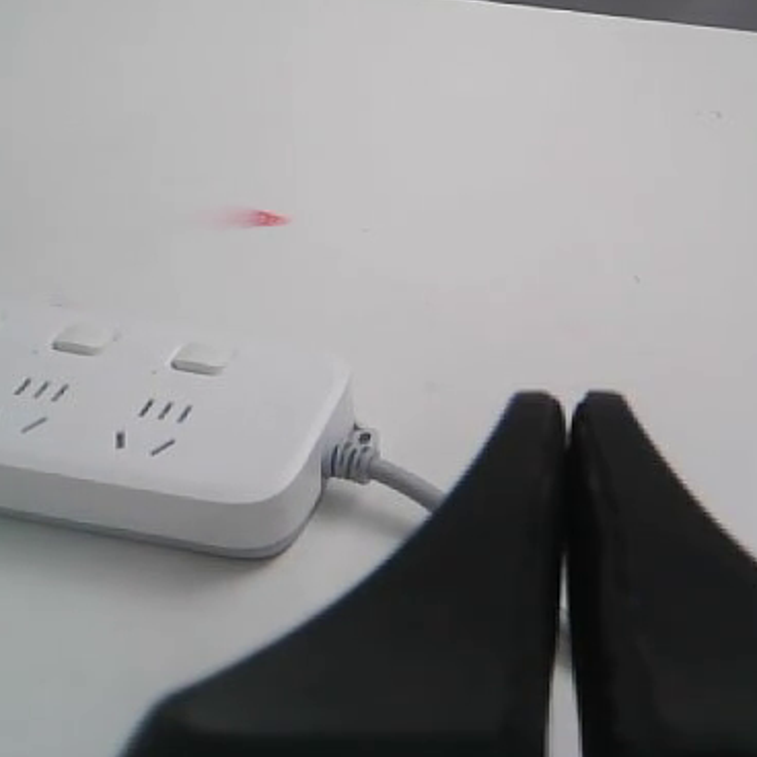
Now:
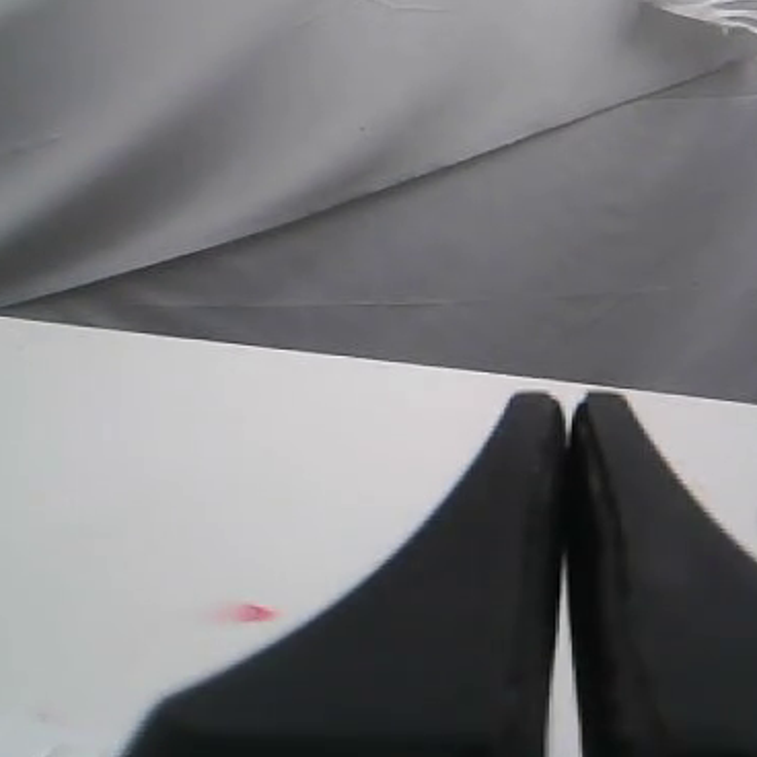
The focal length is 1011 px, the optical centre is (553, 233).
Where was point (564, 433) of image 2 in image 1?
on the gripper
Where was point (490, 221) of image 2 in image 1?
out of view
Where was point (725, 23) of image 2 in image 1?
out of view
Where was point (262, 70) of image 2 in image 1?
out of view
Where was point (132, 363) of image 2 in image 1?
out of view
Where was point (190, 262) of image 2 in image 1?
out of view
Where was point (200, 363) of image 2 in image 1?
out of view
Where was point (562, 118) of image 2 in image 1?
out of view
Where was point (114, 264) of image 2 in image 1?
out of view
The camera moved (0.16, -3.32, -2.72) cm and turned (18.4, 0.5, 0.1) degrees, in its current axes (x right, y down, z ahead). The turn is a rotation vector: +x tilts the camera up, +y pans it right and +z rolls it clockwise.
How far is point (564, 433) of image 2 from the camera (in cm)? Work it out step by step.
Match in image 1: it moves with the camera, so can't triangulate
Depth by eye ≈ 10.5 cm
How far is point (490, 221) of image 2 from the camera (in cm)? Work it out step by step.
Match in image 1: out of view, so can't triangulate
Depth by eye ≈ 124.1 cm
